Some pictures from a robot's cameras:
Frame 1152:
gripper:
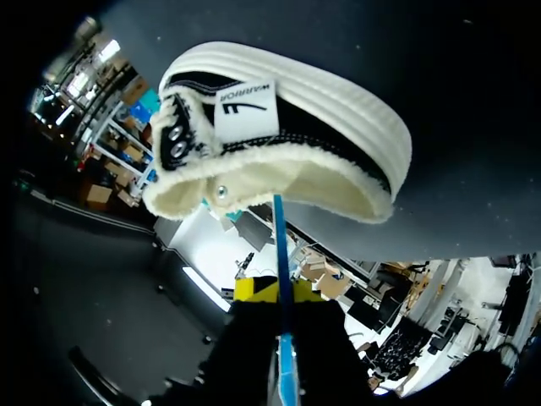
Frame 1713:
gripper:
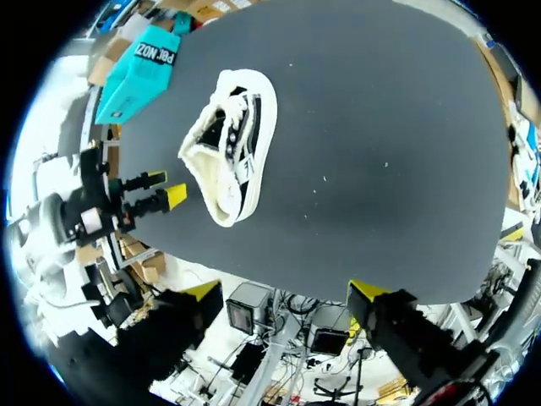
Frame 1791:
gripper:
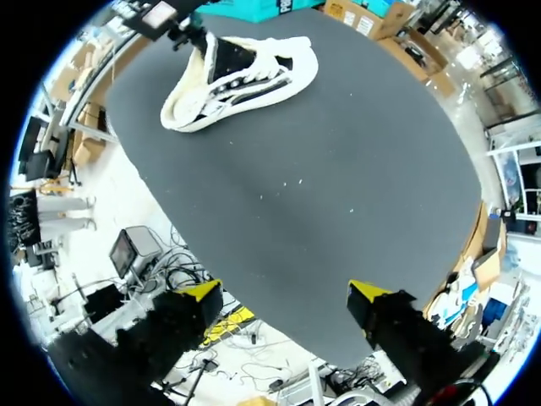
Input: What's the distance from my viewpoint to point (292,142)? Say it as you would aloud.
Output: twenty-seven centimetres
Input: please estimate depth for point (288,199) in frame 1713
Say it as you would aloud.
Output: twenty-eight centimetres
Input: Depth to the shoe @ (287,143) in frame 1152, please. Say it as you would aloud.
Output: seven centimetres
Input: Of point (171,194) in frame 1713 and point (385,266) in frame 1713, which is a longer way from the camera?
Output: point (385,266) in frame 1713
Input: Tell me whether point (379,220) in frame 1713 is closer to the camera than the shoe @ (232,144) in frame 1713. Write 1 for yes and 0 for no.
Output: 0
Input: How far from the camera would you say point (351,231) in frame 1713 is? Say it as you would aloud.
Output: twenty-six centimetres
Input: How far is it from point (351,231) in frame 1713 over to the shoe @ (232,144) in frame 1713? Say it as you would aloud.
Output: twenty-one centimetres
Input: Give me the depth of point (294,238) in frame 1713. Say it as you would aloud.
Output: twenty-nine centimetres
